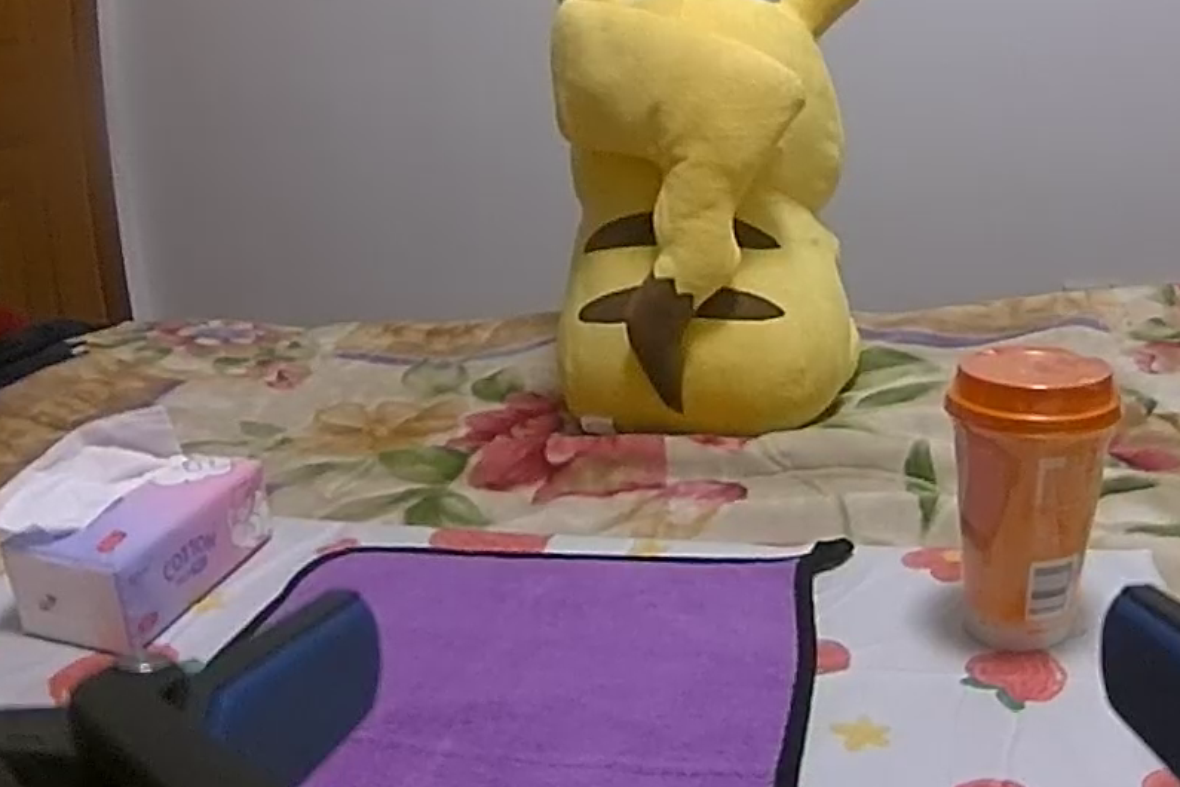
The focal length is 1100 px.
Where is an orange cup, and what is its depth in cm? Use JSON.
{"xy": [1033, 407], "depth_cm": 47.5}
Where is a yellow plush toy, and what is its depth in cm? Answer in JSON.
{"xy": [695, 100], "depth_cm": 78.5}
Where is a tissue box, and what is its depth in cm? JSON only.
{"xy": [110, 582], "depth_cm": 48.7}
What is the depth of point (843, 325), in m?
0.910
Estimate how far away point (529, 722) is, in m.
0.455
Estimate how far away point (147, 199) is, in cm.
197.6
